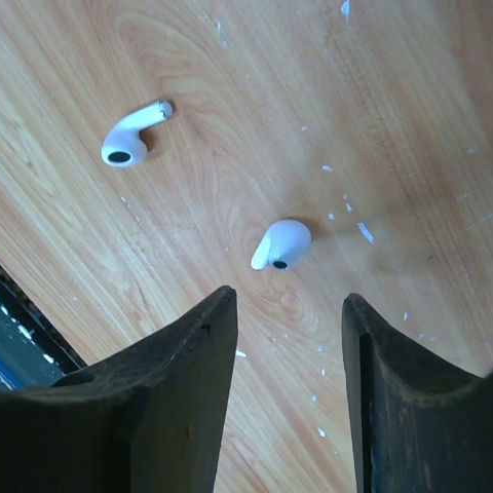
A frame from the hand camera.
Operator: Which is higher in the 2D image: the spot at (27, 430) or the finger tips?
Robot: the finger tips
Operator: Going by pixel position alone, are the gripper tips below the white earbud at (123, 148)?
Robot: yes
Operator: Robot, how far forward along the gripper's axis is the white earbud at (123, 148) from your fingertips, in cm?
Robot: about 4.1 cm
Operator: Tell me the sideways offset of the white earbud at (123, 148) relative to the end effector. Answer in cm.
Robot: left 5.8 cm
